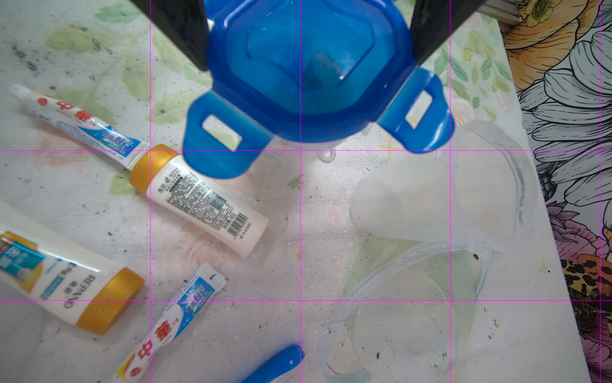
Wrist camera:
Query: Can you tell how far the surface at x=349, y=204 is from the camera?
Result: 25.7 centimetres
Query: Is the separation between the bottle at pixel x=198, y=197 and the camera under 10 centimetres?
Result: No
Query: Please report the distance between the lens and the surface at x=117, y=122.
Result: 20.2 centimetres
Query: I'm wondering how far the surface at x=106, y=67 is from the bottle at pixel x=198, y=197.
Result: 15.5 centimetres
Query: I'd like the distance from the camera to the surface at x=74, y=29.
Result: 20.6 centimetres
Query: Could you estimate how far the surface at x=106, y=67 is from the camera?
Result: 20.8 centimetres
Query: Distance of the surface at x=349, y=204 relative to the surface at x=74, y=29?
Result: 32.3 centimetres
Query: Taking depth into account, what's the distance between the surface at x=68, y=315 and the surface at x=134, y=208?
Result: 7.9 centimetres
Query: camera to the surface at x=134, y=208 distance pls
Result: 19.2 centimetres
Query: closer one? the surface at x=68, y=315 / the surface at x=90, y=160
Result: The surface at x=68, y=315
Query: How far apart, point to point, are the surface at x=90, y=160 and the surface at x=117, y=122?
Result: 3.9 centimetres
